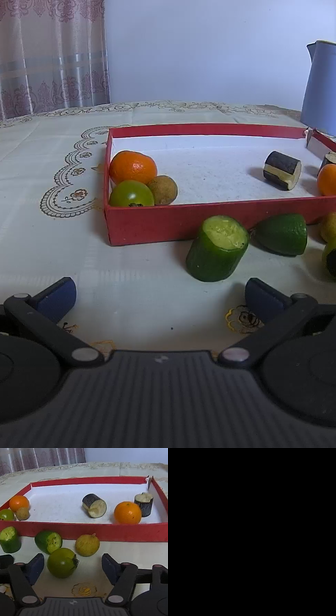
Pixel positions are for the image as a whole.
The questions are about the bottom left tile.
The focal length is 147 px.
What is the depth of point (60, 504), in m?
0.31
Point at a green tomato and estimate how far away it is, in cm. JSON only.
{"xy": [6, 515], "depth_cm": 25.8}
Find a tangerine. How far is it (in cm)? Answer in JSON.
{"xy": [127, 512], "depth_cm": 20.1}
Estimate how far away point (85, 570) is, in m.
0.17
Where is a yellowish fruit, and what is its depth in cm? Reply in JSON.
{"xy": [87, 545], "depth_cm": 17.4}
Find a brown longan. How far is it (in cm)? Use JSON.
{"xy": [22, 513], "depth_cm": 27.0}
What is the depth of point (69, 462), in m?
1.29
